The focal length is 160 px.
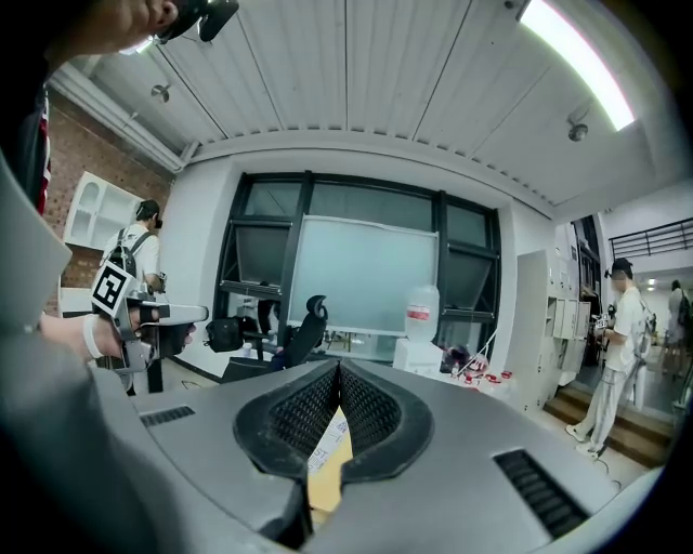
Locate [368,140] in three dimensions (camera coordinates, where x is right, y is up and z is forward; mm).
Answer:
(266, 1460, 1407)

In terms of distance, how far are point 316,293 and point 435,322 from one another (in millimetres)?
1204

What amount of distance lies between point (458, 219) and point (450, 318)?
1315mm

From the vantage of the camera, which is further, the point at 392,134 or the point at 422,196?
the point at 422,196

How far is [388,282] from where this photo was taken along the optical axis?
1769mm

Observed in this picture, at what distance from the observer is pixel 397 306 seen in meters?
1.754

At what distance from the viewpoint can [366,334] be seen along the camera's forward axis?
191.9cm

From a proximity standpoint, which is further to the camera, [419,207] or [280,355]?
[419,207]

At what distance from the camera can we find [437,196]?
1.770m

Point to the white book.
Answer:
[326, 446]

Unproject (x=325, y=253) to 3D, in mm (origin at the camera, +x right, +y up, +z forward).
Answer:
(-201, 280, 1801)

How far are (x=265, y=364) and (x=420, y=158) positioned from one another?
227.1cm

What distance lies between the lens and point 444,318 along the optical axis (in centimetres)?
162.6

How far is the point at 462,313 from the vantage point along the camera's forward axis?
162.9 centimetres

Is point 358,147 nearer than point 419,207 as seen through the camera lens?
Yes

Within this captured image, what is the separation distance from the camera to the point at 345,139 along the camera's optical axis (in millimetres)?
1415

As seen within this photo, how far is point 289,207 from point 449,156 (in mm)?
1992

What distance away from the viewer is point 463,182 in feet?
4.826
